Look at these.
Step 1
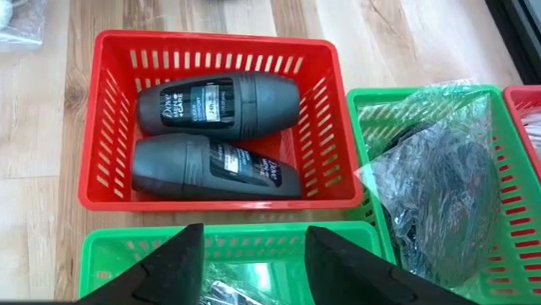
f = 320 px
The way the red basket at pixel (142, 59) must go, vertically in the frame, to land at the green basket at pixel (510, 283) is down.
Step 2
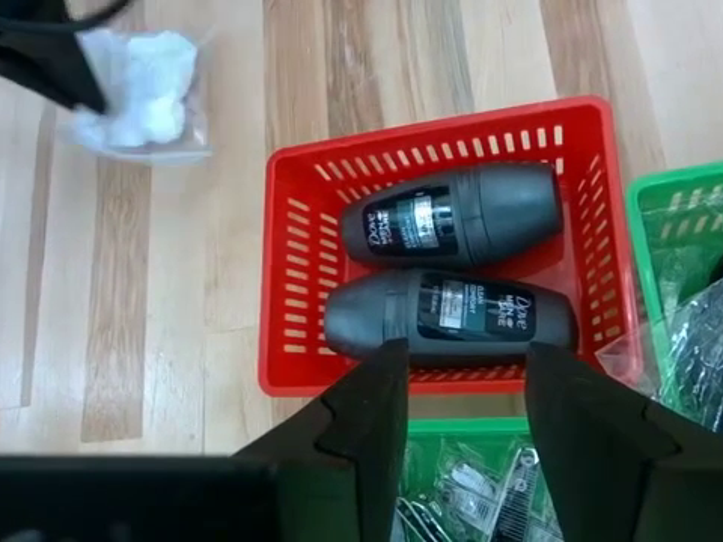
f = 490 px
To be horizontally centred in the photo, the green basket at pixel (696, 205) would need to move left.
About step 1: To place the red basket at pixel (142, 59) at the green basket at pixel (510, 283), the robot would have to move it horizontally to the right in the image.
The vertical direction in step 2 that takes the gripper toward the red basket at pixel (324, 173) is up.
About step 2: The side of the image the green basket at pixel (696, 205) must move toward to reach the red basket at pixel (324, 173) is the left.
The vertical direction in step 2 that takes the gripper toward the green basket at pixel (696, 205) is up.
